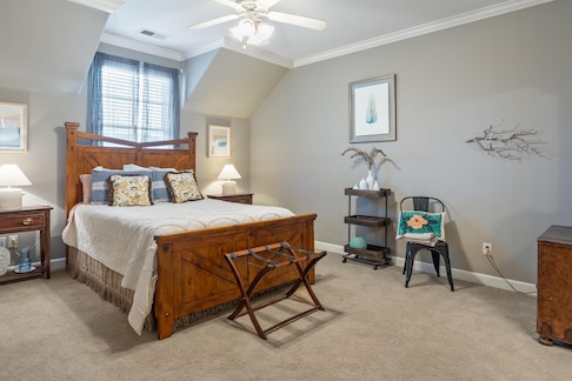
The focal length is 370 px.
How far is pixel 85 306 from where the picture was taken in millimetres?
3047

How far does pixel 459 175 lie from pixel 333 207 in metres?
1.66

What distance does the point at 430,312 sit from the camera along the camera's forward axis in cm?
303

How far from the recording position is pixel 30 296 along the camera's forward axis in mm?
3240

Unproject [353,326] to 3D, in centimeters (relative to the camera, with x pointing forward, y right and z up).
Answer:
(274, 49, -99)

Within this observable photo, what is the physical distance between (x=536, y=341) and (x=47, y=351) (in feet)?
10.4

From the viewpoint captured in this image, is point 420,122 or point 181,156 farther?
point 181,156

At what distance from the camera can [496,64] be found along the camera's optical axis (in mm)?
3563

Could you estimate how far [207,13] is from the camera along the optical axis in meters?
3.66

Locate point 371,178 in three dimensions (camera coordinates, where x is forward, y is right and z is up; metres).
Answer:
(4.41, 1.01, 0.15)

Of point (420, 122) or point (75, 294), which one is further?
point (420, 122)

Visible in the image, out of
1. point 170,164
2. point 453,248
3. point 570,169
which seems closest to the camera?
point 570,169

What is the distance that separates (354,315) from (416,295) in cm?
79

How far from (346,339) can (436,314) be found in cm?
90

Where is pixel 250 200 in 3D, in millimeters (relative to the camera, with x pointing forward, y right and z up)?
(5464, -534, -143)

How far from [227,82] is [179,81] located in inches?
27.1

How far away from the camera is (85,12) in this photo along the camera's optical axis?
3.41m

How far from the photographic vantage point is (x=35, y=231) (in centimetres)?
379

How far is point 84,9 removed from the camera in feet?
11.1

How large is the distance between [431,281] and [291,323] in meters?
1.78

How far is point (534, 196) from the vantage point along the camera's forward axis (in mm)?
3399

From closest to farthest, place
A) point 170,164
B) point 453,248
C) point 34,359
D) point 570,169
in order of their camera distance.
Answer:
point 34,359, point 570,169, point 453,248, point 170,164

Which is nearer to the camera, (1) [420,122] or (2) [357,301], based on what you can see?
(2) [357,301]
